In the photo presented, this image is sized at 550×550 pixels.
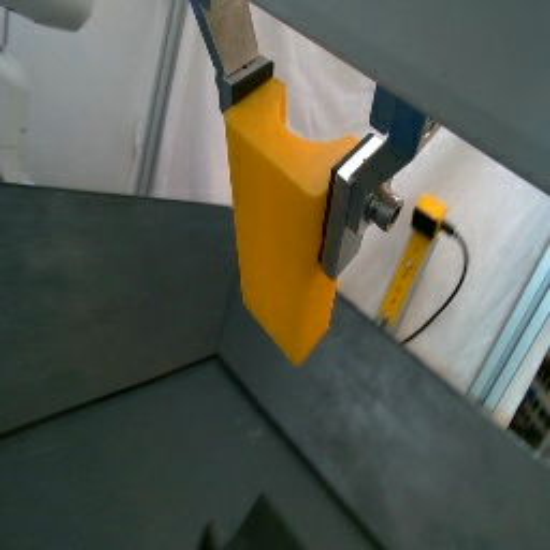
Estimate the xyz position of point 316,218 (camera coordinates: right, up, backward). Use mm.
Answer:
(17, 16, -118)

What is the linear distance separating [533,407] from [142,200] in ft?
4.15

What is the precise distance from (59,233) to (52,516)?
242 mm

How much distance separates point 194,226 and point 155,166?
1.649 ft

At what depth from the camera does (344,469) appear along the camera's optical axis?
0.48 metres

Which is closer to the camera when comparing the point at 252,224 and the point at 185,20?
the point at 252,224

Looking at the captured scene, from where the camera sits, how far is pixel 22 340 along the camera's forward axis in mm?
372

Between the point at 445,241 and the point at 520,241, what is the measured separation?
0.11 m

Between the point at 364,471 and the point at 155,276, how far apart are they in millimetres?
373

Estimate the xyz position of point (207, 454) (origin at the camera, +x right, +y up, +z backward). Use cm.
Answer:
(-8.1, -17.5, -44.1)

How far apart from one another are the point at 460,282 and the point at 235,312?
38.3 cm

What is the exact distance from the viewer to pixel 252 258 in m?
0.16

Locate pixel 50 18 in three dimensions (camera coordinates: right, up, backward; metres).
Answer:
(-0.323, 0.288, -0.493)

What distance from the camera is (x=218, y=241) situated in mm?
631

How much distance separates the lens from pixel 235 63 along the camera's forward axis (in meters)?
0.13

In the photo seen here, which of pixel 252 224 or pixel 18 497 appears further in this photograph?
pixel 18 497

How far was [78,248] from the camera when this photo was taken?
433 millimetres

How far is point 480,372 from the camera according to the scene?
0.53 m

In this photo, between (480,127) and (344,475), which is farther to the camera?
(344,475)

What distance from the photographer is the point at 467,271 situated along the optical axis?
566 mm

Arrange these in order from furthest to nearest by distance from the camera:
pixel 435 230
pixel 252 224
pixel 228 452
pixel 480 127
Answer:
pixel 435 230 → pixel 228 452 → pixel 252 224 → pixel 480 127

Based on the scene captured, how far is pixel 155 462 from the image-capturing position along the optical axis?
402mm

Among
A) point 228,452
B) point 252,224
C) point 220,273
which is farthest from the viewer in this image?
point 220,273
